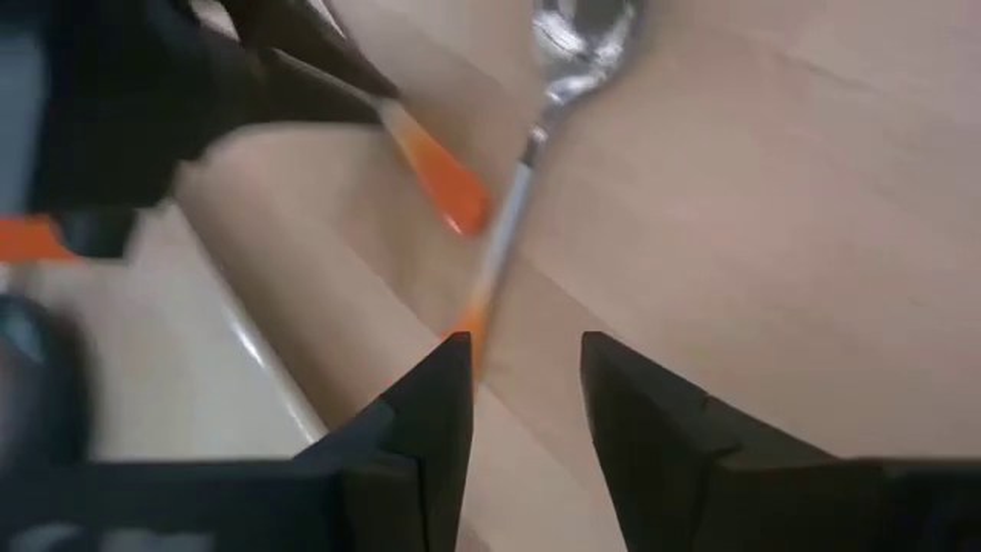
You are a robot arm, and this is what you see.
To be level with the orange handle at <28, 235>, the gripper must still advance 19.2 cm.
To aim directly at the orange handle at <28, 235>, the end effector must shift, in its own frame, down.
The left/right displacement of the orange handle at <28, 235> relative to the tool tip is 28.9 cm left.
